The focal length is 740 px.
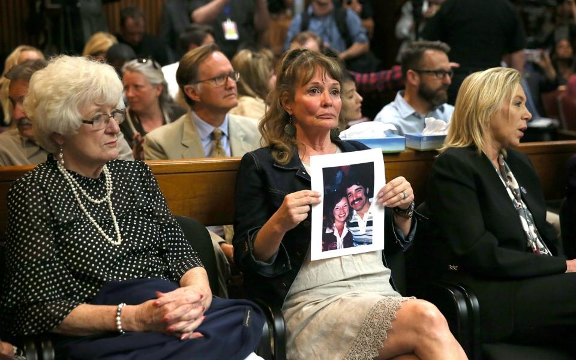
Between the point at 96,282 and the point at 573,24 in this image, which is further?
the point at 573,24

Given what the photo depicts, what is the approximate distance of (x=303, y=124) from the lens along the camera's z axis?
8.76 ft

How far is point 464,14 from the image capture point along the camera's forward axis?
4.97 metres

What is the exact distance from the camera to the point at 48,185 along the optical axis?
221cm

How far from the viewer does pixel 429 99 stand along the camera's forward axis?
425 centimetres

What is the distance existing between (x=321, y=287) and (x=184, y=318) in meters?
0.58

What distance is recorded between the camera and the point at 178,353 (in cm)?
206

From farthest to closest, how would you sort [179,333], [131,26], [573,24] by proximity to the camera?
[573,24] → [131,26] → [179,333]

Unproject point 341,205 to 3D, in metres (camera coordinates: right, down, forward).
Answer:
(0.17, 0.08, 2.41)

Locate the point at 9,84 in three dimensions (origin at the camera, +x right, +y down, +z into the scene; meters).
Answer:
(-1.26, -0.43, 3.38)

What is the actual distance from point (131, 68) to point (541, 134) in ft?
9.79

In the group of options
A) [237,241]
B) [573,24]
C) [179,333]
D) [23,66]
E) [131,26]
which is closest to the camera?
[179,333]

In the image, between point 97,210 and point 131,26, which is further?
point 131,26

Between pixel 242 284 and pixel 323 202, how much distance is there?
1.16 metres

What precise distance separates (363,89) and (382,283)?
3.01 m

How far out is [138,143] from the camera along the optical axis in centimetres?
366

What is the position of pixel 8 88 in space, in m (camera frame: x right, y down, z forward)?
(-1.27, -0.42, 3.39)

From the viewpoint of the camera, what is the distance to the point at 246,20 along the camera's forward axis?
6.61 metres

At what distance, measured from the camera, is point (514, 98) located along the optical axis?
112 inches

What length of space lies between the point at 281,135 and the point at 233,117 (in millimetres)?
989

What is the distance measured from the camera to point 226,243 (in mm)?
3232

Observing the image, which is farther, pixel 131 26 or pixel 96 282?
pixel 131 26

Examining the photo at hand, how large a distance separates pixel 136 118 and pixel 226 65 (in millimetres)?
763
